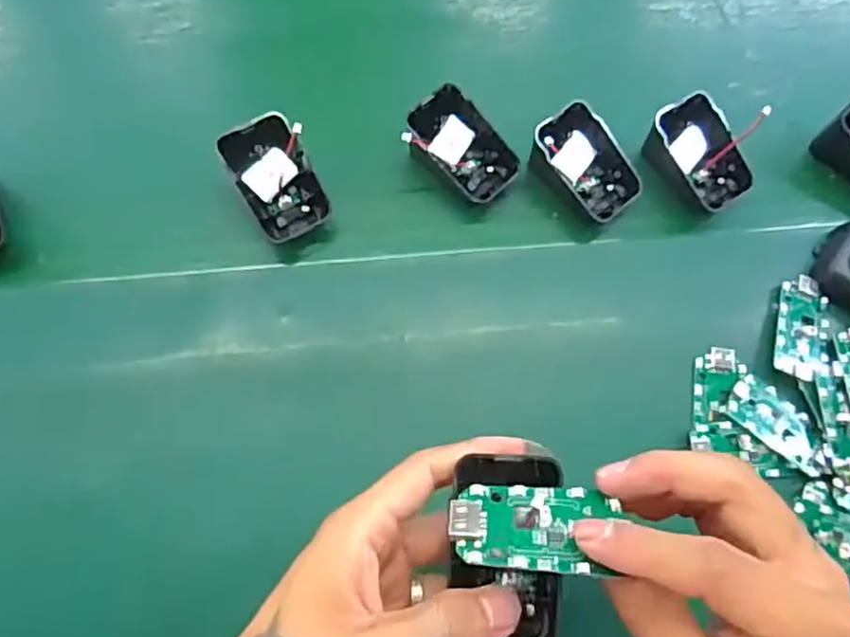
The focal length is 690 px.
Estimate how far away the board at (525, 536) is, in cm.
24.8
